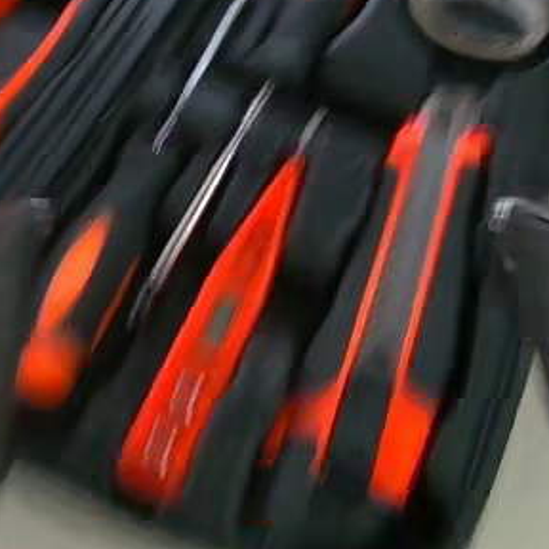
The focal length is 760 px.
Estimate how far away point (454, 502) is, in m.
0.18
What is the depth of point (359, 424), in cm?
18.7
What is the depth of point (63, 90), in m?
0.24
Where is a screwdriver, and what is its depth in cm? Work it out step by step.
Pixel: (195, 376)
Edge pixels: (200, 290), (257, 316)
Span in the image = √((257 − 200)² + (316 − 290)²) = 63 px
True span ≈ 1.7 cm
Depth = focal length × true span / span in the image = 760 × 1.7 / 63 = 20.5 cm
